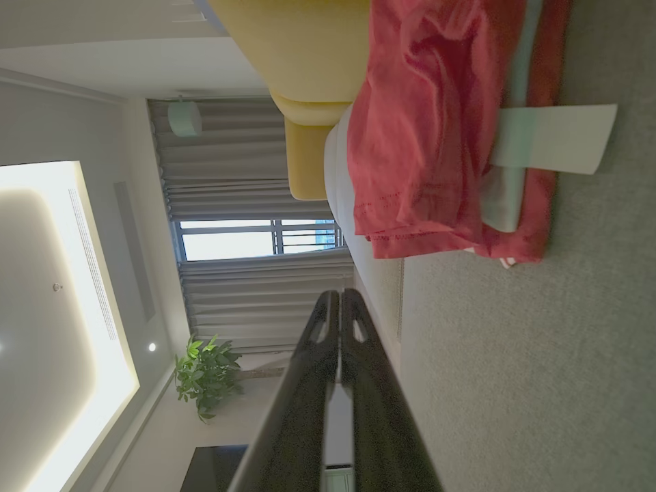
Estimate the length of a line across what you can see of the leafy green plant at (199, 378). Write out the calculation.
Real size ≈ 73.6 cm
Endpoints: (178, 397), (232, 350)
Apparent size = √((232 − 178)² + (397 − 350)²) = 72 px
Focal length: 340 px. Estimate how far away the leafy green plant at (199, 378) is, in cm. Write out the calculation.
Distance = focal length × real size / apparent size = 340 × 73.6 / 72 = 347.6 cm
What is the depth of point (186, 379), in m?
3.391
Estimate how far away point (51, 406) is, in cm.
232.6
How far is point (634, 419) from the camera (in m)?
0.118
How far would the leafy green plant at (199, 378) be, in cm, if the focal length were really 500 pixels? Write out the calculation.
Distance = focal length × real size / apparent size = 500 × 73.6 / 72 = 511.1 cm
